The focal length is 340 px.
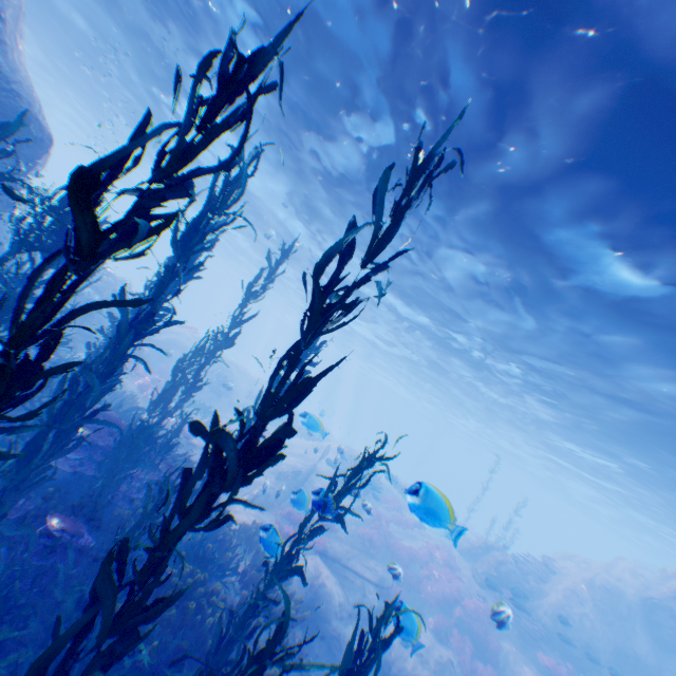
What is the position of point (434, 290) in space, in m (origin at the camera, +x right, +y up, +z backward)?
(4.70, 2.28, -16.42)

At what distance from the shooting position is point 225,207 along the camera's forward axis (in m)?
5.49

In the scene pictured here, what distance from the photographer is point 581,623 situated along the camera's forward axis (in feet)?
55.4

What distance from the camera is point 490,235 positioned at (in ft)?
34.4

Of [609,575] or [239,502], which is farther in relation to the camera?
[609,575]

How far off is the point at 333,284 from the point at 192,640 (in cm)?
679

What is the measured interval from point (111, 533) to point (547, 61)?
494 inches

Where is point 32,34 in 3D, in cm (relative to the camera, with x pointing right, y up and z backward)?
(-1780, 1767, -1967)

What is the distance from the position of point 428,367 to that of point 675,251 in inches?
958

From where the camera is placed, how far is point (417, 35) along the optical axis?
22.1 ft

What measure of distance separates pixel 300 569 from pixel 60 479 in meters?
6.92

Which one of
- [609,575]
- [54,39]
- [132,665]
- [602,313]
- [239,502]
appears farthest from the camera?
[609,575]

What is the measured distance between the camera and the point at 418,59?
7.15 m

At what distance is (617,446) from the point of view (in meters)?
19.4

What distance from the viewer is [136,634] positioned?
3.04 m

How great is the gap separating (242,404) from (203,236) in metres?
22.8

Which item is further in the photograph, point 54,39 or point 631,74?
point 54,39

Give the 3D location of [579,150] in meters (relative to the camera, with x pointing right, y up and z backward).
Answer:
(4.82, 3.75, -6.75)

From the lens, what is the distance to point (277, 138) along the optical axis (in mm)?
13242

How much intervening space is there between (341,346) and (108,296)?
4188cm

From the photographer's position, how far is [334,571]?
15.2 metres

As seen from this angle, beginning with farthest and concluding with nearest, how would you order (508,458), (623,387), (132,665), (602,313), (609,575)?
(508,458)
(609,575)
(623,387)
(602,313)
(132,665)

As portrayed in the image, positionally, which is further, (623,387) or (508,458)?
(508,458)
